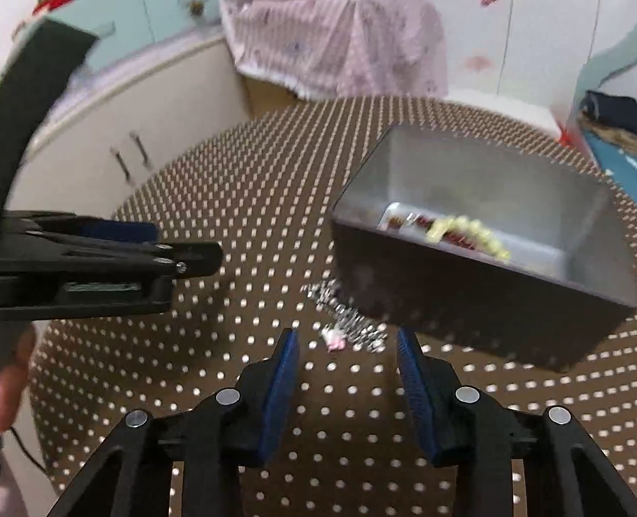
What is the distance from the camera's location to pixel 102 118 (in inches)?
22.54

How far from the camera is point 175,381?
0.159m

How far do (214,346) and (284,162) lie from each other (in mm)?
186

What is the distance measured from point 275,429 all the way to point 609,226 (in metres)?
0.186

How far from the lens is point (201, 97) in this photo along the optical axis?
2.709 ft

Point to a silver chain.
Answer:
(345, 318)

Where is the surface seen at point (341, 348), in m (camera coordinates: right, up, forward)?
(0.011, -0.047, 0.158)

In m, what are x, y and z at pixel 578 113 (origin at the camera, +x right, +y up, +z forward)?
(1.134, 0.661, 0.919)

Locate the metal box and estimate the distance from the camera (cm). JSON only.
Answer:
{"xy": [482, 280], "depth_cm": 11.0}

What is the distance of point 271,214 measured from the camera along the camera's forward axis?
0.240m

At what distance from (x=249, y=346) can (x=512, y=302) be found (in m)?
0.136

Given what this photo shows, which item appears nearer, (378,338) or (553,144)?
(378,338)

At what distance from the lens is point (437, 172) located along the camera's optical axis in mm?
187

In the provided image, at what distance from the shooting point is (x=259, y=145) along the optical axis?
1.052 feet

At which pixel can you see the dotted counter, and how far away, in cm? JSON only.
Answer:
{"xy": [259, 209], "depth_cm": 24.6}

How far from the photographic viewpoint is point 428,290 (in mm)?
129

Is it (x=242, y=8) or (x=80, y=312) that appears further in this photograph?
(x=242, y=8)

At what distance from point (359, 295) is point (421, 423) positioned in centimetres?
9.3

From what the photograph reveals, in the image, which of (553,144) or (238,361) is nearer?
(238,361)

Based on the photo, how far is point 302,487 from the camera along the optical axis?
0.380ft
